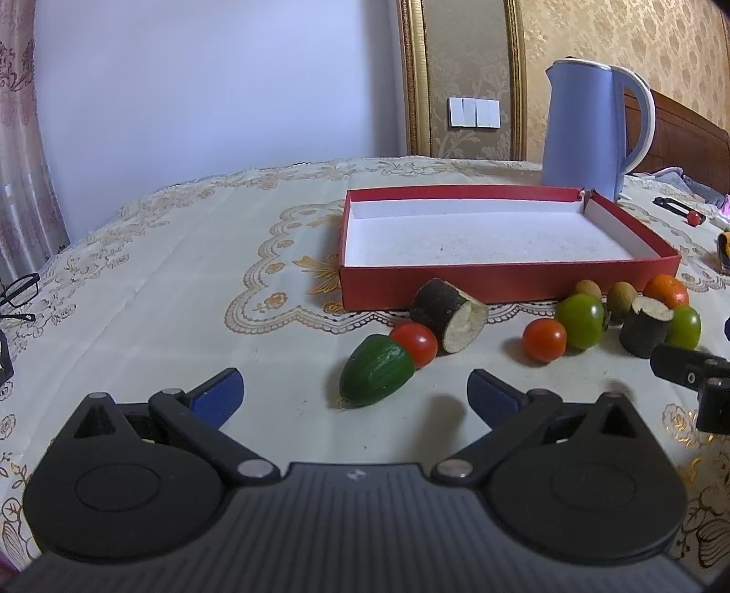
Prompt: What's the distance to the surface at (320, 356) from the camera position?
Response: 20.1 centimetres

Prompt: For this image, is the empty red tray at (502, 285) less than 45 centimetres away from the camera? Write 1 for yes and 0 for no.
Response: 1

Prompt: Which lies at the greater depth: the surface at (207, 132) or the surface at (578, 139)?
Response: the surface at (207, 132)

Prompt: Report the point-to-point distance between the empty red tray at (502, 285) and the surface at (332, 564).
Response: 22.1 centimetres

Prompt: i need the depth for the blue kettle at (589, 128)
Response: 39.1 centimetres

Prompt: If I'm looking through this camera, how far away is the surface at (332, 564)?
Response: 3.7 centimetres

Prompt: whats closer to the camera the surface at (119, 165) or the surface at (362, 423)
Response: the surface at (362, 423)

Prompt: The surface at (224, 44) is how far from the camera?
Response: 76.0 centimetres

